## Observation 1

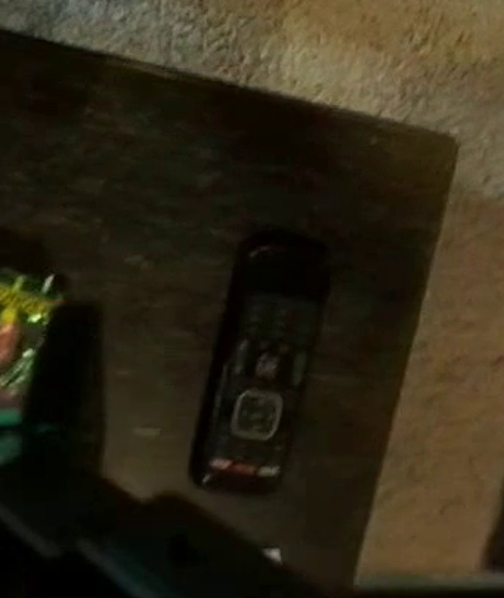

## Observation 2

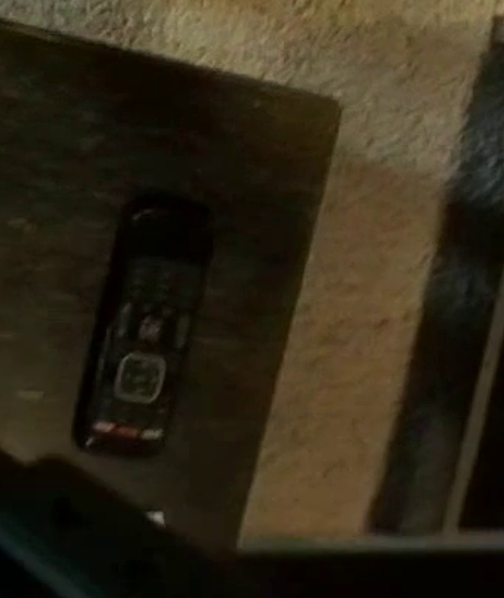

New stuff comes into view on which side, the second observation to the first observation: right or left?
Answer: Left
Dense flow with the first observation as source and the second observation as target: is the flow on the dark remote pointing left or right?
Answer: Left
